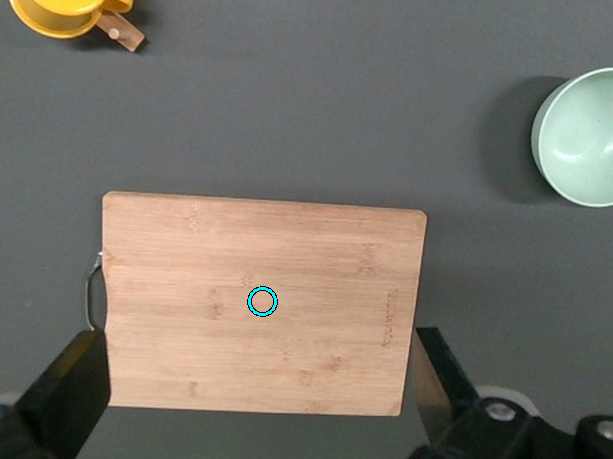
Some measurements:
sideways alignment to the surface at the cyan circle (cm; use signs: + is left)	2.5
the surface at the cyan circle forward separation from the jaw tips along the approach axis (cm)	37.7
